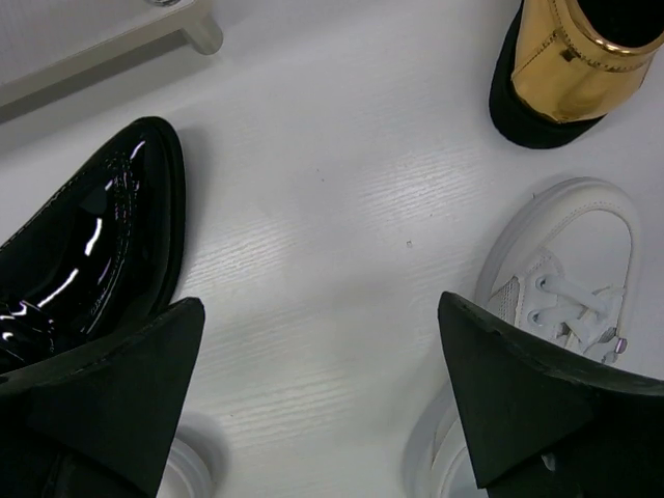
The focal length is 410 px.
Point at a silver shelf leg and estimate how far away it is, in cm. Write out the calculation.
Location: (203, 35)
Edge pixels: (190, 44), (219, 29)
Size in pixels = √((219 - 190)² + (44 - 29)²) = 33 px
True size ≈ 2.4 cm
Depth = focal length × true size / size in pixels = 410 × 2.4 / 33 = 29.8 cm
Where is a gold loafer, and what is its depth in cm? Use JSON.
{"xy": [575, 57], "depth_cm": 19.1}
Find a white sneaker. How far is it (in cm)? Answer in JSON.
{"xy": [558, 277], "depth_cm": 22.5}
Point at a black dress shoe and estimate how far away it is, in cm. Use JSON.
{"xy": [90, 265], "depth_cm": 25.2}
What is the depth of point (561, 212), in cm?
24.1
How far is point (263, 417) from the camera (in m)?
0.295
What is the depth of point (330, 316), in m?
0.291
